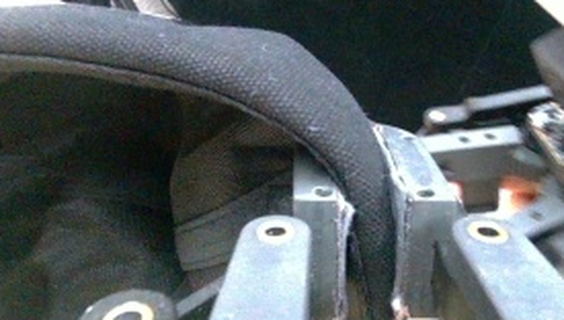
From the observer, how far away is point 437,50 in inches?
43.52

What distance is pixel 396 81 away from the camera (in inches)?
48.16

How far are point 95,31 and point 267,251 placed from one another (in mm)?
53

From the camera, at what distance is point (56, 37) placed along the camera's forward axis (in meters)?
0.085

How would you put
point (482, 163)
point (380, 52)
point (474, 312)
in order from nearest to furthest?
point (474, 312), point (482, 163), point (380, 52)

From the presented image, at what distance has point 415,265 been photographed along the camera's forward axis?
0.083m

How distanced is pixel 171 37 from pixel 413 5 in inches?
43.69

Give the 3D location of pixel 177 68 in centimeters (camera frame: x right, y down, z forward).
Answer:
(-1.9, -1.7, 8.4)

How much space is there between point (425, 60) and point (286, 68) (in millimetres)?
1142

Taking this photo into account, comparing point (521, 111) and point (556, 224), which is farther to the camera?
point (521, 111)

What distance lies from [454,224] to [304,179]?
2.9 cm

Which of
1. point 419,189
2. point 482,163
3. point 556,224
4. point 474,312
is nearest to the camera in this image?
point 474,312

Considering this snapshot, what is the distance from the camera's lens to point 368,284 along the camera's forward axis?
92 mm

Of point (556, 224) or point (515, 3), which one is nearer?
point (556, 224)

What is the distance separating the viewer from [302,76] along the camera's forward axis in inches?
3.60

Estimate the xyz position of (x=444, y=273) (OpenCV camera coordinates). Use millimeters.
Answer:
(28, 20, 76)

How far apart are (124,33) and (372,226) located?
0.061 metres

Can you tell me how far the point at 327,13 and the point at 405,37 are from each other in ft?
0.771

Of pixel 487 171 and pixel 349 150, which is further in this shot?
pixel 487 171

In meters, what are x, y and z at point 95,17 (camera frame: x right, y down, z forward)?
(-0.036, -0.028, 0.087)

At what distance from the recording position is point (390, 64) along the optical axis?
47.48 inches

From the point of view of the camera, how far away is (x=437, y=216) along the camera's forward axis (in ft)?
0.261

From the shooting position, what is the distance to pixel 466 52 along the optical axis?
1.072 meters
